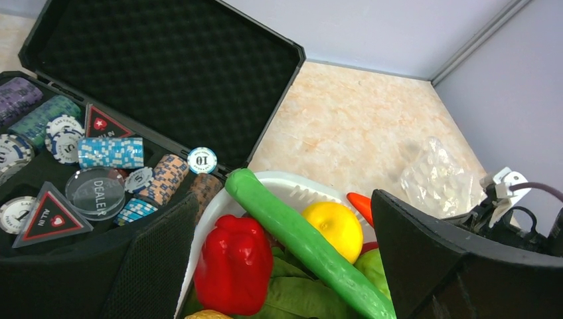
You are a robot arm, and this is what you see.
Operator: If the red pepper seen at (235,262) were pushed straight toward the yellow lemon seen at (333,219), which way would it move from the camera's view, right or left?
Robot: right
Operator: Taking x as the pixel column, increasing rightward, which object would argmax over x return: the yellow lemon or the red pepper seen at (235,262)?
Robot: the yellow lemon
